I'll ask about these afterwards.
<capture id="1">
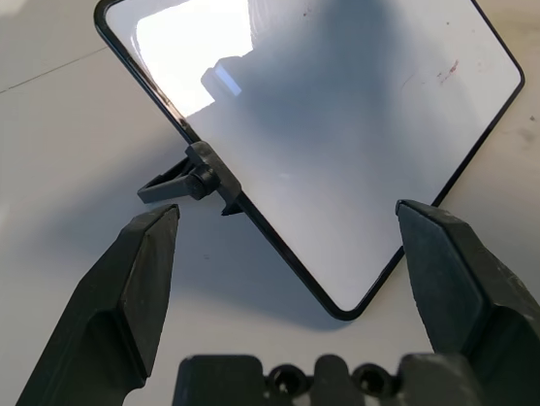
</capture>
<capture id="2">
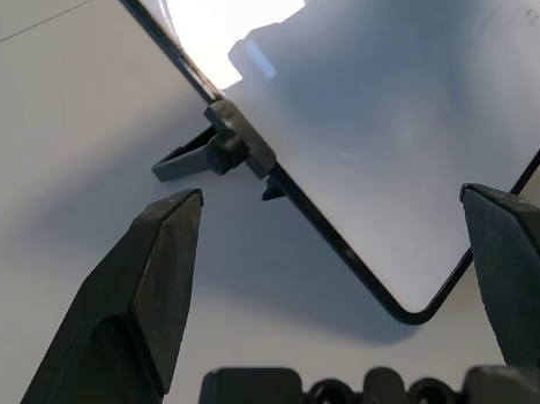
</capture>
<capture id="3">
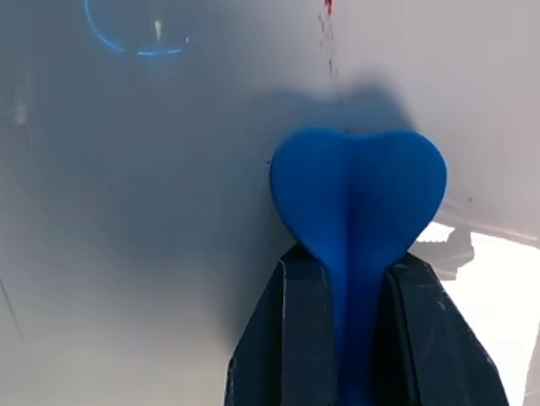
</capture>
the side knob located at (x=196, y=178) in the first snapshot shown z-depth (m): 0.082
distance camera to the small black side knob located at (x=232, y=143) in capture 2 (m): 0.077
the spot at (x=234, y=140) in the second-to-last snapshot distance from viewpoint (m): 0.077
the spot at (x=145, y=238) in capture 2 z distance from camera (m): 0.064
